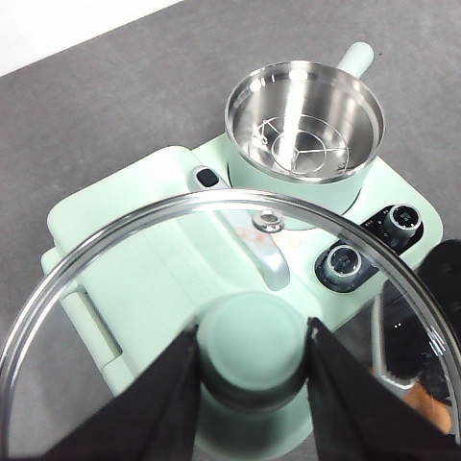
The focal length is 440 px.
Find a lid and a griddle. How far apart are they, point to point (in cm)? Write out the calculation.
Lid: at (131, 287), depth ~ 39.1 cm
Griddle: at (145, 251), depth ~ 40.9 cm
Offset in the image plane ~ 3.3 cm
Depth offset = 40.9 - 39.1 = 1.8 cm
Distance = sqrt(offset in the image plane**2 + depth offset**2) = sqrt(3.3**2 + 1.8**2) = 3.8 cm
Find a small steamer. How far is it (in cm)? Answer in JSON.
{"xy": [303, 131], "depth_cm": 48.4}
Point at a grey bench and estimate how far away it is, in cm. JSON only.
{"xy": [54, 134], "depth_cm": 58.1}
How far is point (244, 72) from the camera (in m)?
0.65
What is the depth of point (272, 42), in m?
0.68
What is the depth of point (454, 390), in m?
0.15
